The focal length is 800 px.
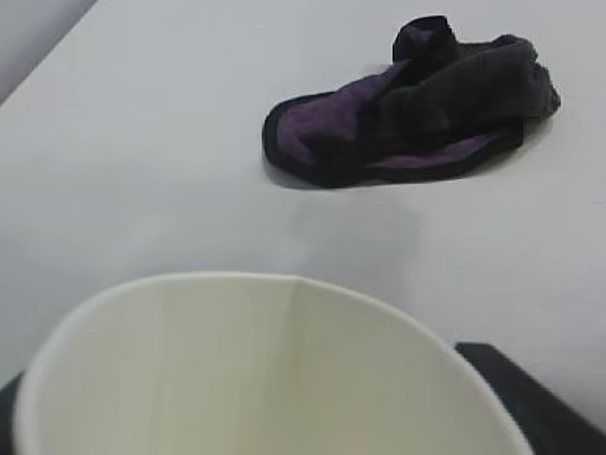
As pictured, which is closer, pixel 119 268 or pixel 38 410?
pixel 38 410

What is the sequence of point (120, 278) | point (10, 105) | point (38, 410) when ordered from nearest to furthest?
point (38, 410)
point (120, 278)
point (10, 105)

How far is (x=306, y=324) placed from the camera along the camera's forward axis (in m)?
0.12

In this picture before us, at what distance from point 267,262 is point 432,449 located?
0.25 metres

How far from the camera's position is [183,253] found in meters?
0.37

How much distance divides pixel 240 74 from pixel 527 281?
21.0cm

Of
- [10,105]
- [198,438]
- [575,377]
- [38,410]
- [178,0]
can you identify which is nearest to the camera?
[38,410]

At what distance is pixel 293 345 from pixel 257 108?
33.4 centimetres

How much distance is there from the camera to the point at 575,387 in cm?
31.0

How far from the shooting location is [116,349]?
110mm

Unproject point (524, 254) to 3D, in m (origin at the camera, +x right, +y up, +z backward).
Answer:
(0.097, -0.012, -0.358)

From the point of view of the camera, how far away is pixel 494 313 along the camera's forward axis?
0.34 meters

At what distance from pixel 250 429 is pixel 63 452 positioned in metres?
0.03

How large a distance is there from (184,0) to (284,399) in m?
0.45

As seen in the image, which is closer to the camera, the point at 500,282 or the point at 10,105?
the point at 500,282

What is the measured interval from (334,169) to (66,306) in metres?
0.14

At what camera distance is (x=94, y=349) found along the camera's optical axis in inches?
4.23

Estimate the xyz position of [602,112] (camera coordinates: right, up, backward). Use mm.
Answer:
(154, 59, -421)

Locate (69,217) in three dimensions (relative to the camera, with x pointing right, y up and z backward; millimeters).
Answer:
(-115, 5, -393)

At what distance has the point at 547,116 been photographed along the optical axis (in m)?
0.42

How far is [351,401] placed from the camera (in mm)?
120

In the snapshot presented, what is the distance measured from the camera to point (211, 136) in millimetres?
429

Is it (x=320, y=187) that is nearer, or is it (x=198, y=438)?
(x=198, y=438)
